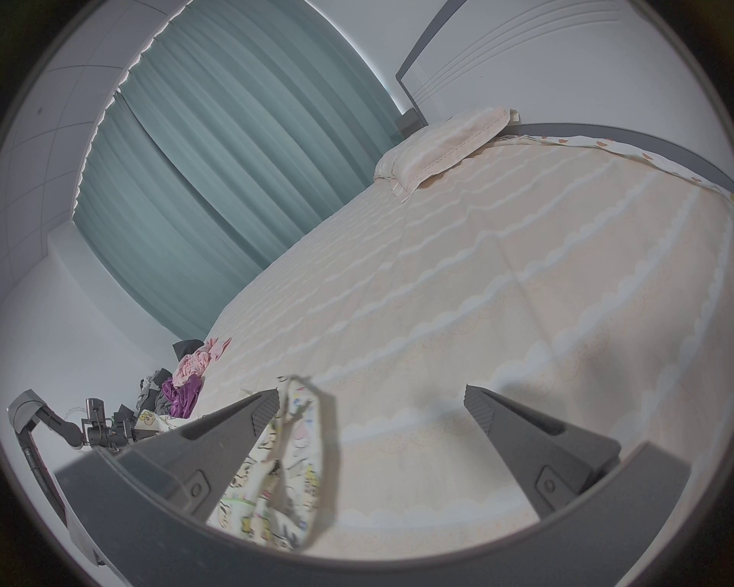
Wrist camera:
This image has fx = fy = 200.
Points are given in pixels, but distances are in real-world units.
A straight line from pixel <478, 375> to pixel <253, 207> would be 65.6 inches long.
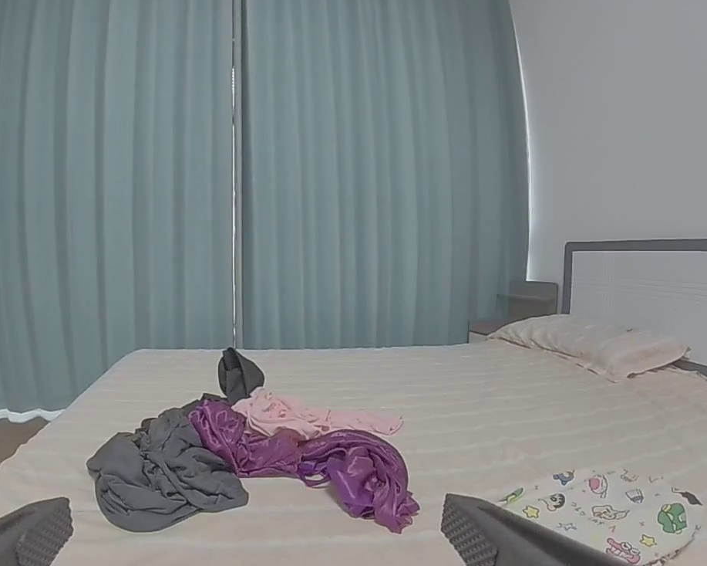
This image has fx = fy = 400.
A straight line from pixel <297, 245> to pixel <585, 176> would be 55.1 inches long.
